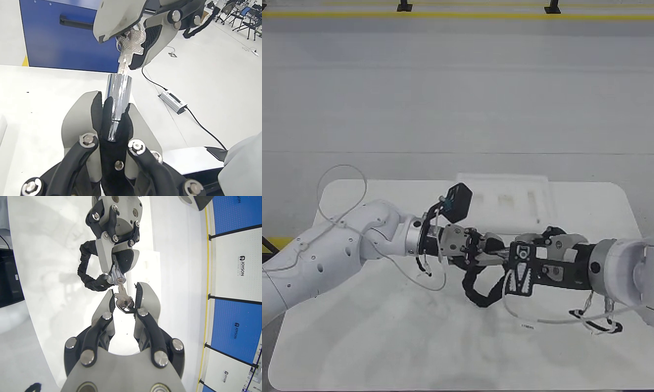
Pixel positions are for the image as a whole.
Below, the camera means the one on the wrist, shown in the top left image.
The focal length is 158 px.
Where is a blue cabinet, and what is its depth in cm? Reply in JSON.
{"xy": [66, 25], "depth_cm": 55.4}
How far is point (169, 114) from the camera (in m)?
1.53
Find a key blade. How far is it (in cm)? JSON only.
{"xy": [124, 64], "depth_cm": 11.8}
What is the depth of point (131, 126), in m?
0.10
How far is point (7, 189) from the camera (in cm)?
30.3
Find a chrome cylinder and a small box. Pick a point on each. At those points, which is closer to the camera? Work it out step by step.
Chrome cylinder: at (117, 103), depth ≈ 11.2 cm
Small box: at (175, 101), depth ≈ 155.6 cm
Comparison: 11.2 < 155.6
Closer: chrome cylinder
